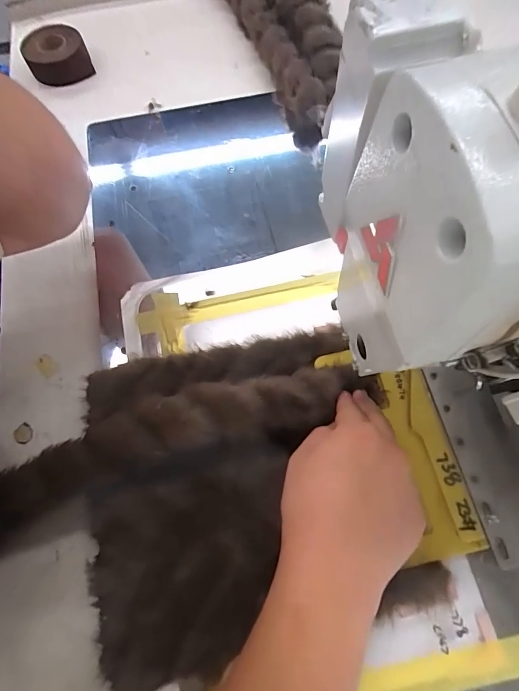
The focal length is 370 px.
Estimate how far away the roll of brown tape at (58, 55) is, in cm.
55.4
